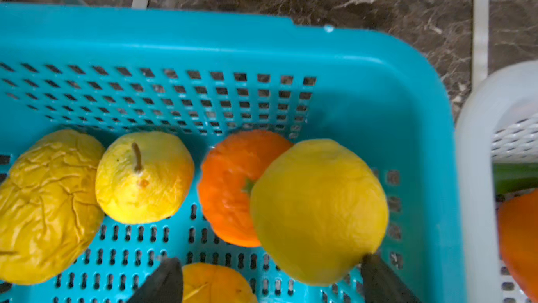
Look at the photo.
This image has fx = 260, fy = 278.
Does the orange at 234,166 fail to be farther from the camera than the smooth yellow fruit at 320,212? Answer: no
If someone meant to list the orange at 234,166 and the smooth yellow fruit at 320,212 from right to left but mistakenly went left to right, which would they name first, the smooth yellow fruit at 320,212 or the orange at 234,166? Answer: the orange
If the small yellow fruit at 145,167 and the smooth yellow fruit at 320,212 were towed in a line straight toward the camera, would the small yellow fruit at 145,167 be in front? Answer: no
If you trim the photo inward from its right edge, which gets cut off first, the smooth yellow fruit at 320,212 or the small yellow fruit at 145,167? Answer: the smooth yellow fruit
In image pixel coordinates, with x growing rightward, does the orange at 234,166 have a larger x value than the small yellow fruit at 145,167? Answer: yes
